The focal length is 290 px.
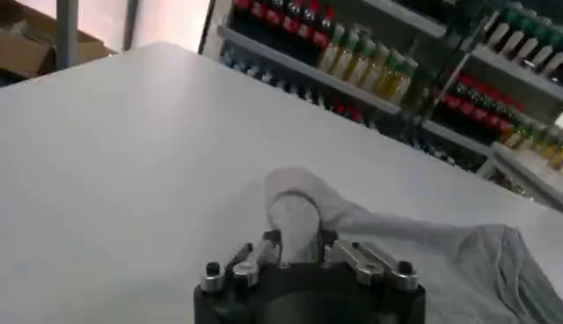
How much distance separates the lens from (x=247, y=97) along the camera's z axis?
1.569ft

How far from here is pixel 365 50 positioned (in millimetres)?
1256

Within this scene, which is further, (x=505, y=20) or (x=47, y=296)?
(x=505, y=20)

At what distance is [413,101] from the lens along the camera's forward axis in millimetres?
1294

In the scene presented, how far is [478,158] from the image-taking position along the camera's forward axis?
160.0cm

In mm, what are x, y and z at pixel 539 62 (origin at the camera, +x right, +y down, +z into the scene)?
(1123, -452, 1259)

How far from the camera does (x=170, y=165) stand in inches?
10.31

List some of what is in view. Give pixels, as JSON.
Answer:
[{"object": "shirt", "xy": [475, 263]}]

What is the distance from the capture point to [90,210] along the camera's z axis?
19.3 centimetres

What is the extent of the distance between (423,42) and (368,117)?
47.5 centimetres

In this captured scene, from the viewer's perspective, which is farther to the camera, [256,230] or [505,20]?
[505,20]

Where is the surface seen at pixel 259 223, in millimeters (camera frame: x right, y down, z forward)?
(-20, 49, 248)

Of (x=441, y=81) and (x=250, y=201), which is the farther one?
(x=441, y=81)

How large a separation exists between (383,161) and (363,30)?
125.0cm

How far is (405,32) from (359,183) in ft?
4.660

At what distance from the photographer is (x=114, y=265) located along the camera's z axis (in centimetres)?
17.0

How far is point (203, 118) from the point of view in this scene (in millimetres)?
360

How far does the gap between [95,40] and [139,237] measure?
208.5 cm
